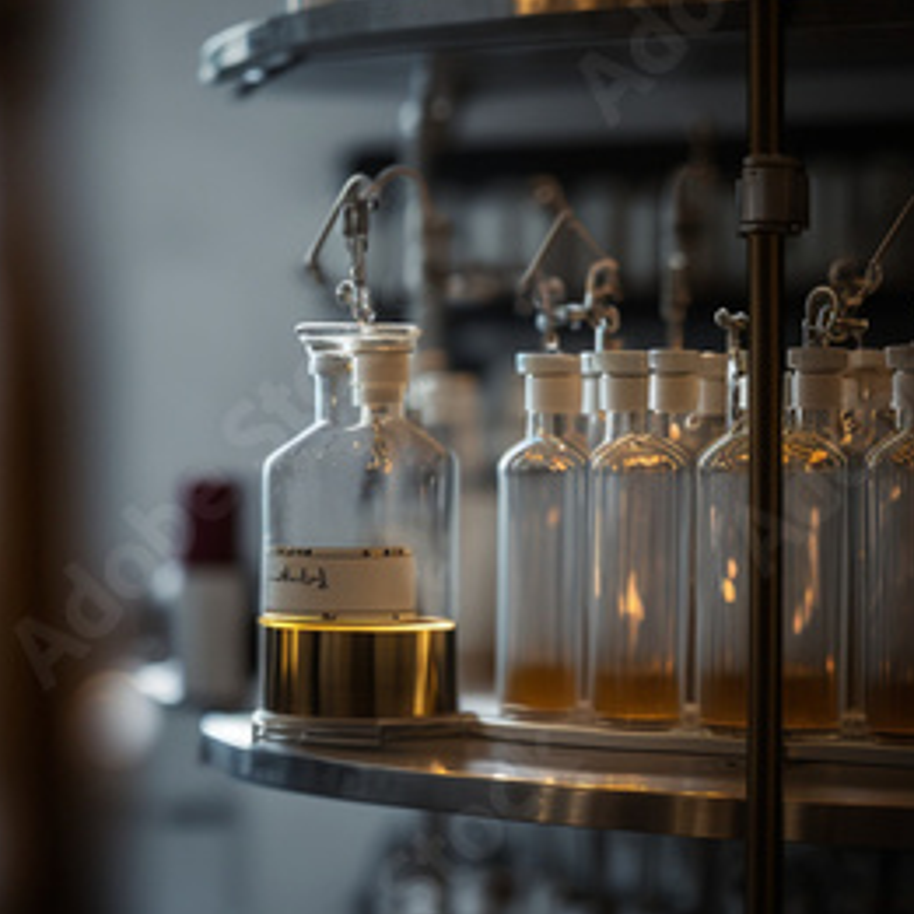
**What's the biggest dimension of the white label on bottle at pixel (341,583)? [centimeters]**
5.5 cm.

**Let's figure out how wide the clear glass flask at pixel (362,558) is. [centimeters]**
7.2 cm.

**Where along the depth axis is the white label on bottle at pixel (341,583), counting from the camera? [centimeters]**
115.7 cm.

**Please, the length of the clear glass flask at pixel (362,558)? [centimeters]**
14.9 cm.

